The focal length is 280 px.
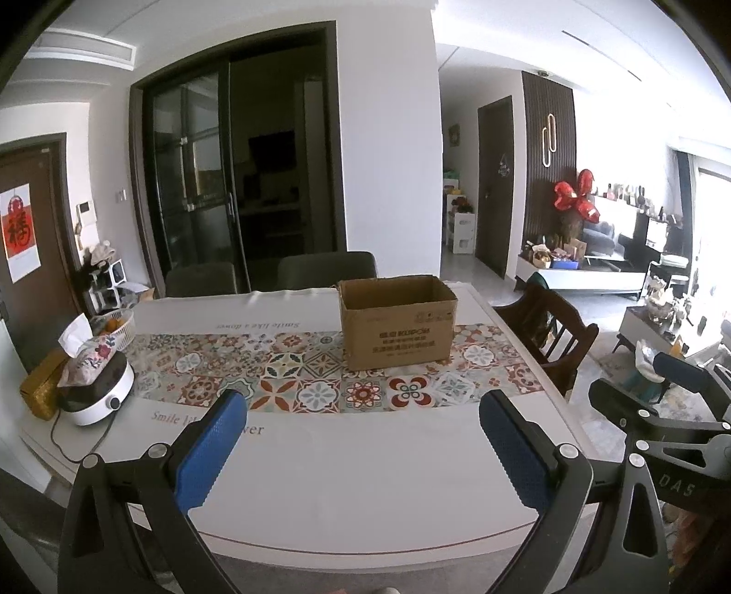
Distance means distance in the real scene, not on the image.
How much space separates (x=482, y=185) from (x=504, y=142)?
2.682 ft

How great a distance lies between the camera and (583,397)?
1.273m

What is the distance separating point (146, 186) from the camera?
1.504m

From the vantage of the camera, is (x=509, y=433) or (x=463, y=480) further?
(x=463, y=480)

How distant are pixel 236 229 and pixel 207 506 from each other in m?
1.753

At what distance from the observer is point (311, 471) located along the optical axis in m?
0.363

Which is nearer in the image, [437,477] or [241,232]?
[437,477]

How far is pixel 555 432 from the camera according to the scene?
379 millimetres

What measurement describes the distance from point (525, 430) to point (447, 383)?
0.492 m

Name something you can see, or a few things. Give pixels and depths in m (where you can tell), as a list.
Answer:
- white appliance (97,399)
- white table (348,463): 0.379 m
- fruit basket (115,322)
- open brown cardboard box (397,321): 0.539 m

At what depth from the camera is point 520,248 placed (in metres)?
2.537

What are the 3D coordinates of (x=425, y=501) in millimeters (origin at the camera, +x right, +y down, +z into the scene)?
(85, 281, 310)

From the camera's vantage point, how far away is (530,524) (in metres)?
0.241

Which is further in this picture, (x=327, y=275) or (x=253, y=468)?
(x=327, y=275)

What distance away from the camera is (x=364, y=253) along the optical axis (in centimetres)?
103.3

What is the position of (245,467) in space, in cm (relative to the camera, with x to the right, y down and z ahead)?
(-19.2, 26.9, 36.2)

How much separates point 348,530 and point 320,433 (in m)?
0.184

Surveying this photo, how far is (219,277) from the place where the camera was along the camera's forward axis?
3.323 ft
